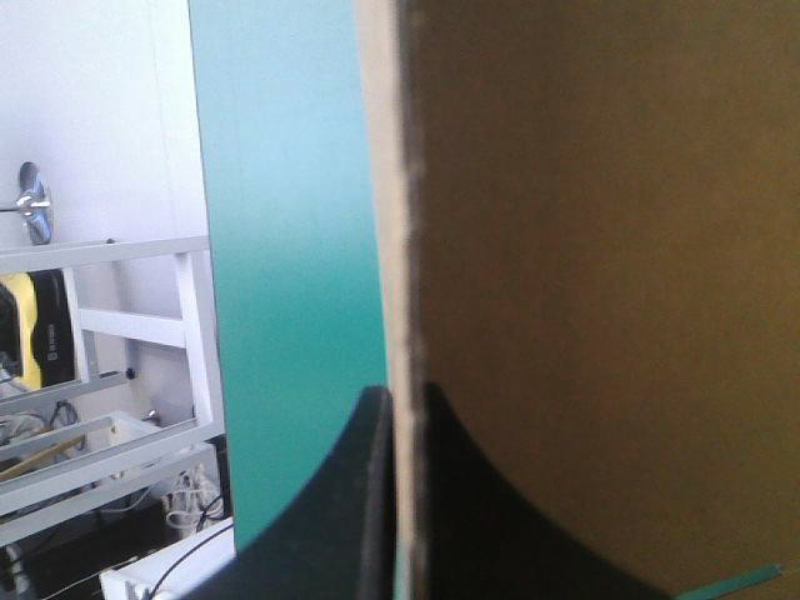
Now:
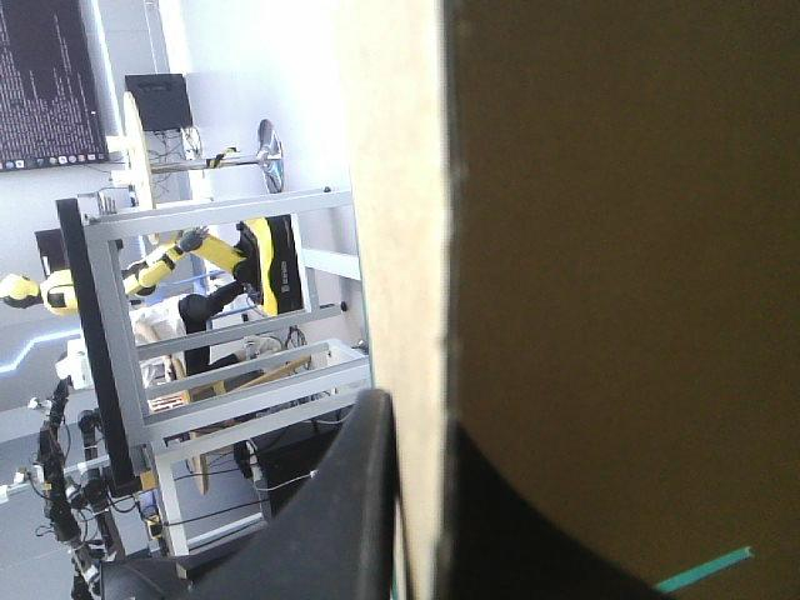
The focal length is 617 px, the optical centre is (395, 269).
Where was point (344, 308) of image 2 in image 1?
[130, 375]
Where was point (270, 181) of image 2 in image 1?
[34, 232]
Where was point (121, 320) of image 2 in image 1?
out of view
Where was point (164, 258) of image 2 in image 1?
out of view
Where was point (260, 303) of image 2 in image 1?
[18, 374]
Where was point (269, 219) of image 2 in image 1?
[32, 274]
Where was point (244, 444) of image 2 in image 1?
[4, 550]
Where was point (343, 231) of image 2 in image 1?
[130, 289]
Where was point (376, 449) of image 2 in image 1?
on the gripper
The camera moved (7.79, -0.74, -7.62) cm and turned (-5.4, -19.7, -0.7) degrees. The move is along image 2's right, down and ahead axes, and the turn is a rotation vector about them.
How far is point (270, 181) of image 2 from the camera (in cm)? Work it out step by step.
In image 1: (34, 232)
Lens distortion: small
Corrected for the turn = (34, 232) rotated by (5.4, 19.7, 0.7) degrees = (278, 178)
Disparity in x = 278 - 270 = 8 px, too small to triangulate
Depth by eye ~ 332.7 cm
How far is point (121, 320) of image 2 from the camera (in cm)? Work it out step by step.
In image 1: out of view, so can't triangulate
Depth by eye ~ 148.7 cm
